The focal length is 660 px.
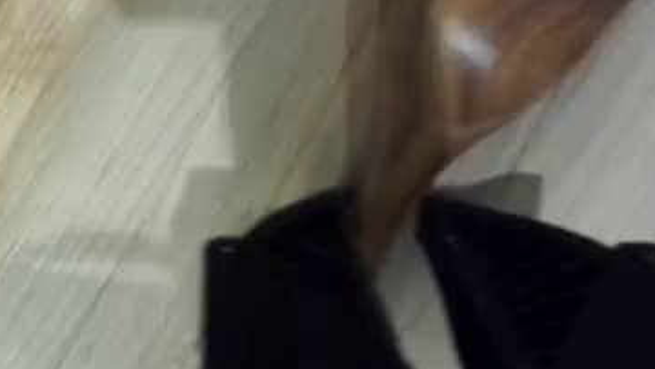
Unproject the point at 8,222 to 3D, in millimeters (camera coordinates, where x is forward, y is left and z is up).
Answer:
(199, 101, -12)

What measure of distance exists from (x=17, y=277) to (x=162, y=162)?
6.2 cm

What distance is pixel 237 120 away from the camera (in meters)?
0.200

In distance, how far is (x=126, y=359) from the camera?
0.216 metres

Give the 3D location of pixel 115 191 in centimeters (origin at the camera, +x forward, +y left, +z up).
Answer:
(20.1, 6.6, -0.2)

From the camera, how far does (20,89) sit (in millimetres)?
188

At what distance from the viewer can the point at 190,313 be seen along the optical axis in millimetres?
215

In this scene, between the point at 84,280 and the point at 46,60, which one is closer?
the point at 46,60

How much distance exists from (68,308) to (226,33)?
0.103 m

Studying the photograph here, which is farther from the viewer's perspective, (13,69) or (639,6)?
(639,6)

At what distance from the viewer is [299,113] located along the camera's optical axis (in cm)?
20.1

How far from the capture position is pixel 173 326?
216mm

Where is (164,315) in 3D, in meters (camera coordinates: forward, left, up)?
(0.214, 0.054, -0.043)

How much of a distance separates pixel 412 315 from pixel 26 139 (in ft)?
0.446

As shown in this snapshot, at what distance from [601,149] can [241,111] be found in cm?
11.1

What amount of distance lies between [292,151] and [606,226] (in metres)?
0.103

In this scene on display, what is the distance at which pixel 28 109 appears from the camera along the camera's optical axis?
19.0 cm

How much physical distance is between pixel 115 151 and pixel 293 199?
5.7 cm

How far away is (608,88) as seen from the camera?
0.695ft

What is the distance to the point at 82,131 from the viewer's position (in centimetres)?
19.4

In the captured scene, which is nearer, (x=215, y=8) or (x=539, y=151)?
(x=215, y=8)
